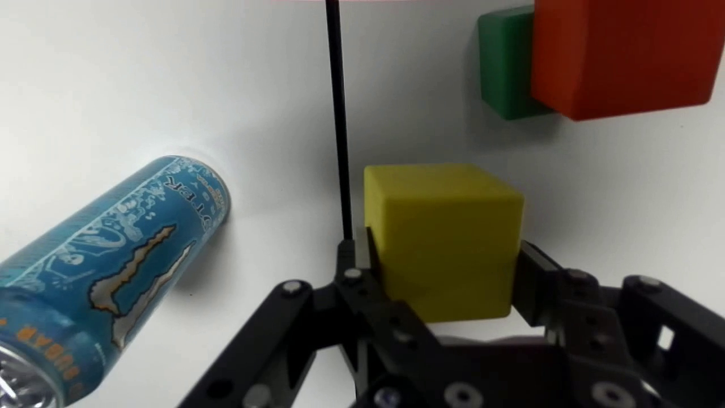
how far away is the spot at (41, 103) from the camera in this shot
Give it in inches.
10.5
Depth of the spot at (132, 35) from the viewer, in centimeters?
24.2
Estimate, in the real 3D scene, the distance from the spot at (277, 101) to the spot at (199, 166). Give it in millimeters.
71
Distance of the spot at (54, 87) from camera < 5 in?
No.
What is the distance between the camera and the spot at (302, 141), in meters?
0.267
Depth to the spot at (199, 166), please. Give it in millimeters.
269
